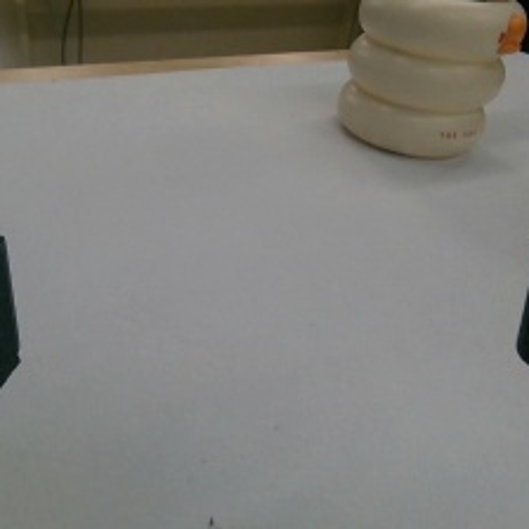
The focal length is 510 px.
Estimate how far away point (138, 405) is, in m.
0.17
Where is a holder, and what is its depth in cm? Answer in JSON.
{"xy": [430, 69], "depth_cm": 31.5}
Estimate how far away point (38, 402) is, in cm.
16.4
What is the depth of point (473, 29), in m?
0.29
